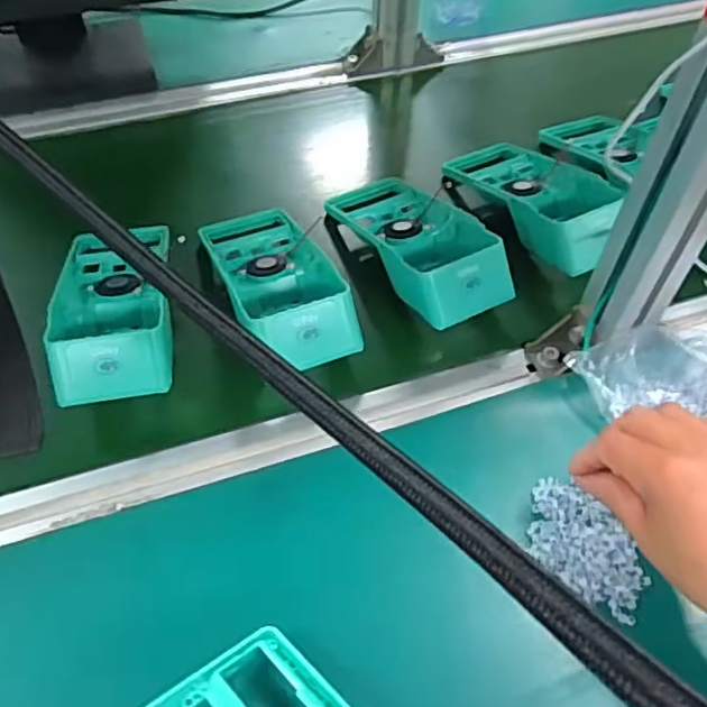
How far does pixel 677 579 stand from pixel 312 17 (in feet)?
2.627

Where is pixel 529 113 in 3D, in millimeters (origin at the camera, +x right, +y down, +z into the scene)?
(191, -261, 728)

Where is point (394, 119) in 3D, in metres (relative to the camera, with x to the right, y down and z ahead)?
(0.051, -0.291, 0.832)

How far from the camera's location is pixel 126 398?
464mm

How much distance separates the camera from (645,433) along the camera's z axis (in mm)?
373

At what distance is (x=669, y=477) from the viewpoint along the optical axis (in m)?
0.344

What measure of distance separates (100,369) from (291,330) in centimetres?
13.3

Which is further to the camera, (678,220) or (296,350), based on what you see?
(296,350)

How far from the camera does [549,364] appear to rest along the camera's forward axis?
0.507m

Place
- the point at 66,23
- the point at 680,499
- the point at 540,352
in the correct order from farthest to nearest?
the point at 66,23 → the point at 540,352 → the point at 680,499

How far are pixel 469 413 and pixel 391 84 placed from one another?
47.4 cm

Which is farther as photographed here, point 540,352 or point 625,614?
point 540,352

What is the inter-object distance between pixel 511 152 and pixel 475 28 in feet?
0.899

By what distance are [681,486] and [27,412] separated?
0.320 m

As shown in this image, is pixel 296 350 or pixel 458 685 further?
pixel 296 350

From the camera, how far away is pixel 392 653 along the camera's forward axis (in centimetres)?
39.3

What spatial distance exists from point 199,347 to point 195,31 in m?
0.505

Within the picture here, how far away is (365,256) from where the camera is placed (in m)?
0.589

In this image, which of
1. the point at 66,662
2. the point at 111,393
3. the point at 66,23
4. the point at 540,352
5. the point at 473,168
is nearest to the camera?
the point at 66,662

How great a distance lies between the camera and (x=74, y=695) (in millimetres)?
372

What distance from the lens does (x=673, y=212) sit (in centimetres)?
39.3

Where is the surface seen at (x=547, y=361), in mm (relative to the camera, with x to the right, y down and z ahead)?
(147, 6, 509)

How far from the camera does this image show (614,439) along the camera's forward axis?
0.381m
